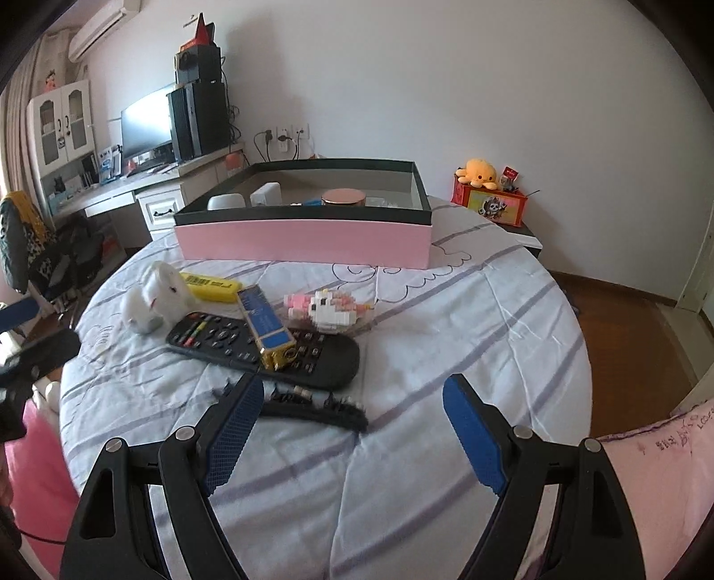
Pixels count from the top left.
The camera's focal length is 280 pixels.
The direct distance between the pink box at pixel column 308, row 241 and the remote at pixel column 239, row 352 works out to thirteen centimetres.
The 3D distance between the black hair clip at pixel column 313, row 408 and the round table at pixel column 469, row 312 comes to fourteen centimetres.
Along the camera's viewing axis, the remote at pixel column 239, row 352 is seventeen centimetres out.
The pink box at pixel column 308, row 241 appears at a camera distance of twenty-five centimetres.
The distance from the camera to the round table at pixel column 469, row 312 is twenty-one centimetres.
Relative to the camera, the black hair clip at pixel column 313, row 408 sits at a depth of fourteen centimetres.
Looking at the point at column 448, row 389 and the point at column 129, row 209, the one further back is the point at column 129, row 209.
